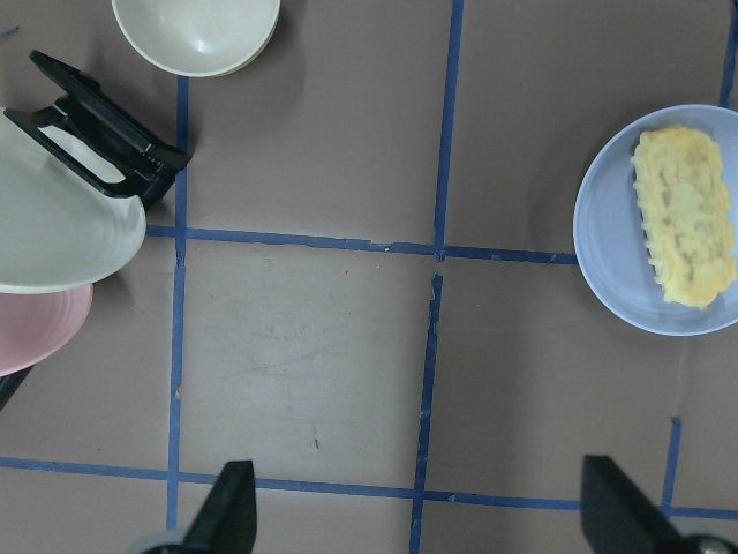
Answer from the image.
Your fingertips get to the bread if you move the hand 239 mm right, 96 mm up and 290 mm forward.
